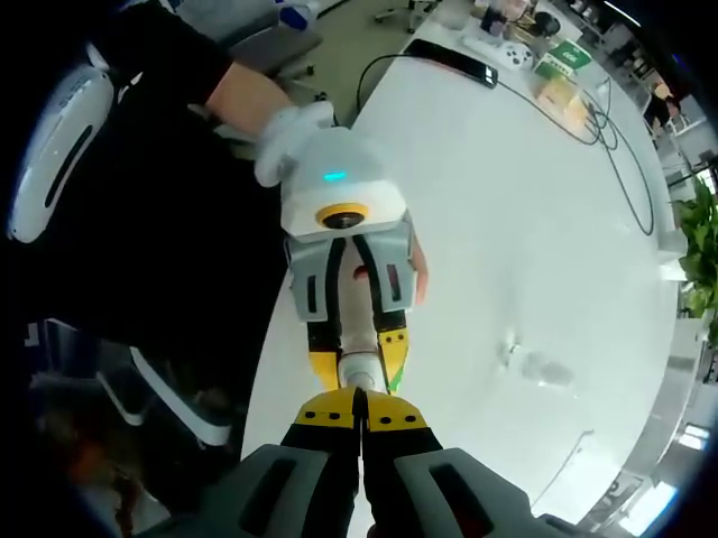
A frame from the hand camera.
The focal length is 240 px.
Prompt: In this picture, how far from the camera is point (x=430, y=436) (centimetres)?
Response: 6.9 centimetres.

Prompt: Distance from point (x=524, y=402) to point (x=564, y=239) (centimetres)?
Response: 23.9 centimetres.

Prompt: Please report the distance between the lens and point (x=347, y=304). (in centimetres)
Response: 23.9 centimetres.

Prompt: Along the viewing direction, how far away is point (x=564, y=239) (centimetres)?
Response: 25.7 centimetres.

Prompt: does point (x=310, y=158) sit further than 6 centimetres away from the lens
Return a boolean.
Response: True

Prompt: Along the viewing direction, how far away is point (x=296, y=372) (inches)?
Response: 9.1 inches.

